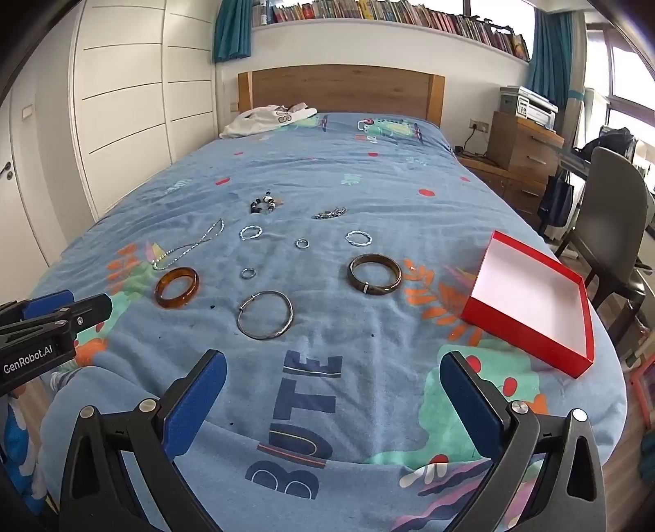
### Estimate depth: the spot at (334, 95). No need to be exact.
5 ft.

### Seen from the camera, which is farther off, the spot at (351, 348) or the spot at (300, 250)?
The spot at (300, 250).

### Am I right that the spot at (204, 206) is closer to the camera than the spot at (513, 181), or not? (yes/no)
Yes.

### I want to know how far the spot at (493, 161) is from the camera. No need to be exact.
5 ft.

